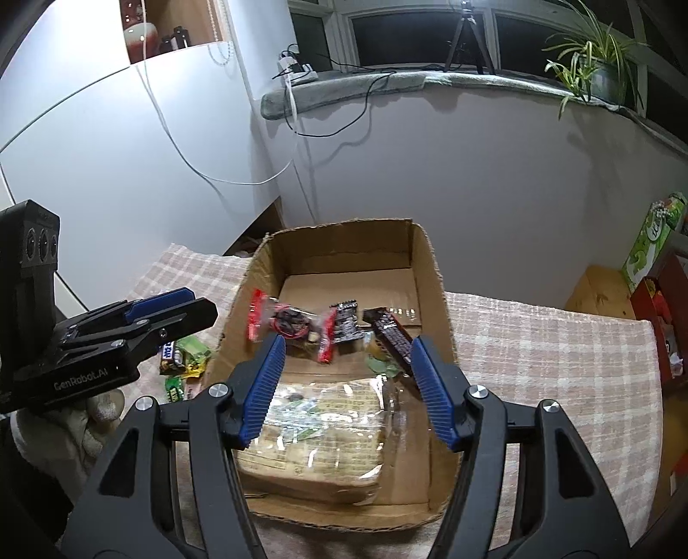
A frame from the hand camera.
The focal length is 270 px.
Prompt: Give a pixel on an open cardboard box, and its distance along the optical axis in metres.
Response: (429, 258), 0.228 m

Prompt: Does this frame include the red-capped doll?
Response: Nope

